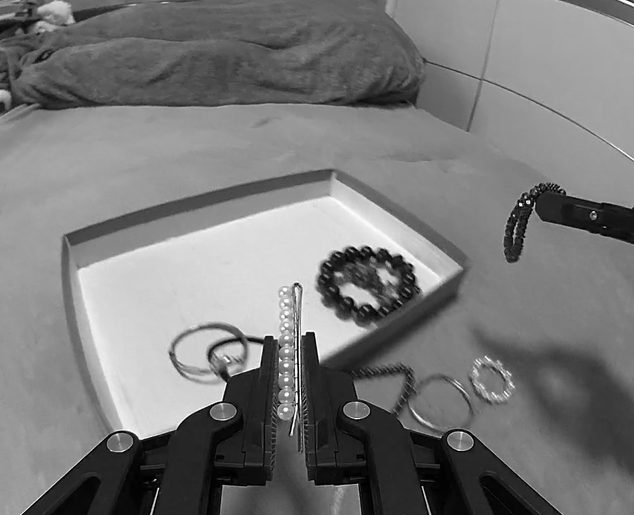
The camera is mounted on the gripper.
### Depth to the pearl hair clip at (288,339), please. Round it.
About 12 centimeters.

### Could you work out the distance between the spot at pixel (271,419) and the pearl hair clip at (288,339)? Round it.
About 4 centimeters.

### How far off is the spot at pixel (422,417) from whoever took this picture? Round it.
About 19 centimeters.

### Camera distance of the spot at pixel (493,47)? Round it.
About 118 centimeters.

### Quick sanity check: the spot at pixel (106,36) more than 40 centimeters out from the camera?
Yes.

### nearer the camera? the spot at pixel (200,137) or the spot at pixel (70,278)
The spot at pixel (70,278).

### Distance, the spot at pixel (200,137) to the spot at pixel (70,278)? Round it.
About 40 centimeters.

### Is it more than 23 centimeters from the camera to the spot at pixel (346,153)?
Yes.

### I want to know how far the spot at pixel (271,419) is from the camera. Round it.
About 8 centimeters.

